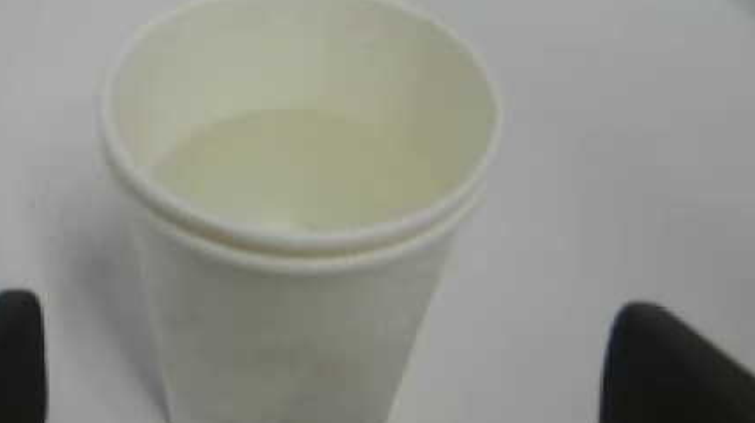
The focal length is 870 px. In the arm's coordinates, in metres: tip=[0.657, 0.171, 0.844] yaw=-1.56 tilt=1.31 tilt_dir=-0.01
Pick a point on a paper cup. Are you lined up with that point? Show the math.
Paper cup: at (302, 245)
Going straight down, the gripper lands at: (334, 337)
Gap right in the picture ≈ -0.006 m
Gap up in the picture ≈ 0.005 m
Picture right, in the arm's axes = (cos(yaw), sin(yaw)) = (cos(-1.56), sin(-1.56)) = (0.011, -1.000)
Picture up, in the arm's axes = (-sin(yaw), cos(yaw)) = (1.000, 0.011)
Move = gap right × picture right + gap up × picture up = -0.006 × (0.011, -1.000) + 0.005 × (1.000, 0.011) = (0.005, 0.006) m
Goal = tip + move = (0.657, 0.171) + (0.005, 0.006) = (0.662, 0.177) m
Distance to move = √(0.005² + 0.006²) = 0.008 m
Lined up (within 0.02 m)? 0.008 < 0.02, so yes
